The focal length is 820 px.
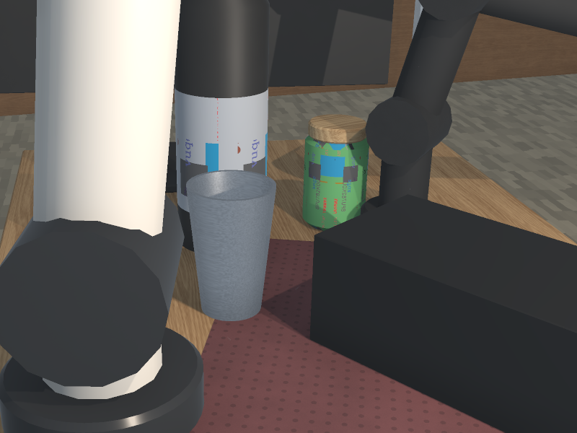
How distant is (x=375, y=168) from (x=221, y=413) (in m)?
0.550

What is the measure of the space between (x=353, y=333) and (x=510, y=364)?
12.8 centimetres

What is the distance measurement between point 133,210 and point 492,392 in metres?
0.264

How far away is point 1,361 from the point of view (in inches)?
24.00

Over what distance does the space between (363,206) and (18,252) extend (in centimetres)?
44.1

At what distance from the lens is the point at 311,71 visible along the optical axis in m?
1.010

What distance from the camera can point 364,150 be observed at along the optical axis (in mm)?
827

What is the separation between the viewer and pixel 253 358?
2.041 ft

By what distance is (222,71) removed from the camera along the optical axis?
72.3 cm

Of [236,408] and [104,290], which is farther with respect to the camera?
[236,408]

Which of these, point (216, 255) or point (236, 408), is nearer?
point (236, 408)

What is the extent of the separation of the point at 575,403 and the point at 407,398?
0.120 m

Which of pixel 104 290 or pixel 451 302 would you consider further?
pixel 451 302

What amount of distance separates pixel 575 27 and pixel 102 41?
0.485m

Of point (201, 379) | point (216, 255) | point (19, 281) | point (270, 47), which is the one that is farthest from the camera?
point (270, 47)

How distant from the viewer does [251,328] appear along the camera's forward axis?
0.663 metres

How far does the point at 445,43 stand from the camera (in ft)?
2.392

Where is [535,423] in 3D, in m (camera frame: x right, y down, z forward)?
(0.159, 0.133, 0.526)

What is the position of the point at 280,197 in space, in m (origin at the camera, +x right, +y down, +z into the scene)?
(-0.010, -0.022, 0.942)

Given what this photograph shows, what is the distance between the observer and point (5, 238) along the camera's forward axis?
0.815 metres

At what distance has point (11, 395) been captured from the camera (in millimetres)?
510

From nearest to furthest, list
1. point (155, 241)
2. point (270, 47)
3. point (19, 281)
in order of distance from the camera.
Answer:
point (19, 281), point (155, 241), point (270, 47)

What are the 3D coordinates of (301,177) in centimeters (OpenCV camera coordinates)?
(1.5, -4.7, 100.6)
